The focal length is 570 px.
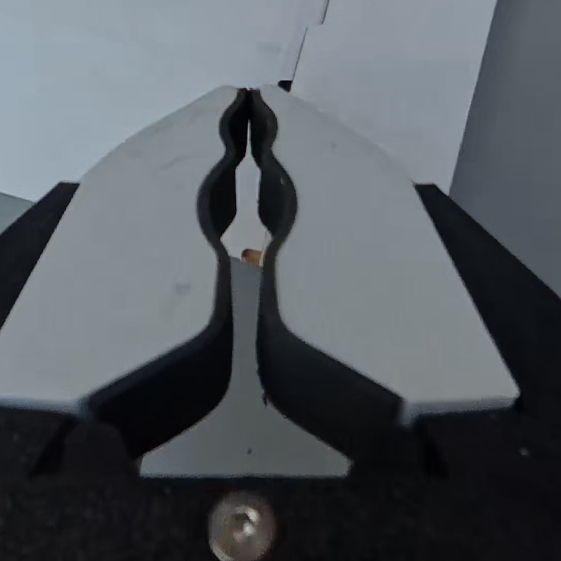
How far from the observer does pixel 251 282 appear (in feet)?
0.564

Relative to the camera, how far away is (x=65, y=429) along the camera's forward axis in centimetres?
6.6

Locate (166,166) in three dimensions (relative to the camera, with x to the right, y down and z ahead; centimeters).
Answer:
(-2.0, -2.1, 9.5)

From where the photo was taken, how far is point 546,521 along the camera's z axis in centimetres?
6.2

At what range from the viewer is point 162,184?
0.302 feet

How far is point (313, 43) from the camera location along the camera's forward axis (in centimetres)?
15.5

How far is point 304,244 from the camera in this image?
0.277ft

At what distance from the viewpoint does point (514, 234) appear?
18.0 centimetres

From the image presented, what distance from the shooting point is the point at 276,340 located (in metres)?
0.076

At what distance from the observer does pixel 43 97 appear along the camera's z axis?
152 mm
